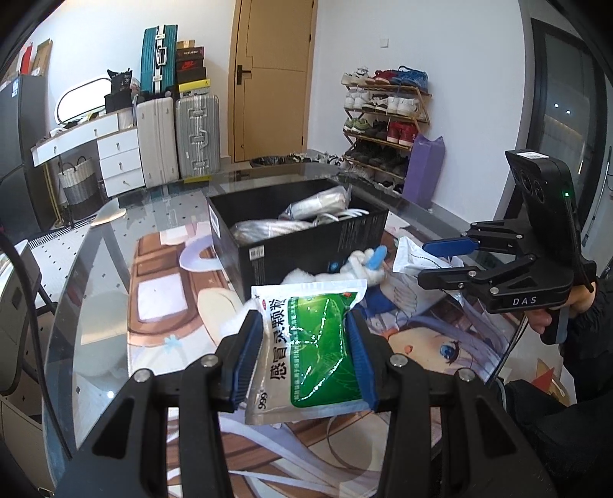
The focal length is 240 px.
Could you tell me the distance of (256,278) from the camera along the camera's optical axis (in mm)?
200

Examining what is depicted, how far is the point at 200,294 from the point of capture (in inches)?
8.99

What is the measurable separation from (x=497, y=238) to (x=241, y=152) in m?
2.50

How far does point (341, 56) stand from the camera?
170.5 cm

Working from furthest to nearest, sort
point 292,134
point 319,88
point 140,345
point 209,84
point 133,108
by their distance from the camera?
point 292,134, point 319,88, point 209,84, point 133,108, point 140,345

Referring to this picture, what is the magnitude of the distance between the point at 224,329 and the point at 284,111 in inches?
104.17

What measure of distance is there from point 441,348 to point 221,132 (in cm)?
245.1

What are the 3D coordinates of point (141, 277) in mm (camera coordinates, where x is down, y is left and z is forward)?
(27, 200, 236)

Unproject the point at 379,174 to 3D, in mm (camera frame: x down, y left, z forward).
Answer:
(-670, -615, 1820)

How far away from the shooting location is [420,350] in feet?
0.62

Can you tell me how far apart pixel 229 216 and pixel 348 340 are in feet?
0.72

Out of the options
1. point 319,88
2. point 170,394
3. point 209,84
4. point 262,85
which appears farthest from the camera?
point 319,88

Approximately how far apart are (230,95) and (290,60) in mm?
779

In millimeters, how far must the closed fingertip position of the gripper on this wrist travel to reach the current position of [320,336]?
20

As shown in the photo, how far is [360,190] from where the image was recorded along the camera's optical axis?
0.54m

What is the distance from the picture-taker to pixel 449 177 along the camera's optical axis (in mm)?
1369

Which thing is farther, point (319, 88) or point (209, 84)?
point (319, 88)

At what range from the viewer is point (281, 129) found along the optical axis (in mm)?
2355

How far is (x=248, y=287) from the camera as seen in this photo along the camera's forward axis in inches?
7.91

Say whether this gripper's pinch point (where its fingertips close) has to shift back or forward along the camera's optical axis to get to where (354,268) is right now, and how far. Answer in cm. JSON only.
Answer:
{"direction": "forward", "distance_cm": 10.6}

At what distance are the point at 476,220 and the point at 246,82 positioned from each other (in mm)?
2355

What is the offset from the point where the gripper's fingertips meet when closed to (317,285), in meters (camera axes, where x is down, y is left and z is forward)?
(-0.017, -0.007, 0.005)

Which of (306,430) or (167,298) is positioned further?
(167,298)

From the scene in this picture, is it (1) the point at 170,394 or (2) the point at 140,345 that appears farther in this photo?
(2) the point at 140,345

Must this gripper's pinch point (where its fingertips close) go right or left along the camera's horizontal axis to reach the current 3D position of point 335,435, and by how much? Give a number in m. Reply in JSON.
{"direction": "right", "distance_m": 0.021}

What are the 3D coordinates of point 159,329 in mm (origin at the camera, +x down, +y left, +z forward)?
(70, 138, 184)

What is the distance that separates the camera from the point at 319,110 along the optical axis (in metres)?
2.26
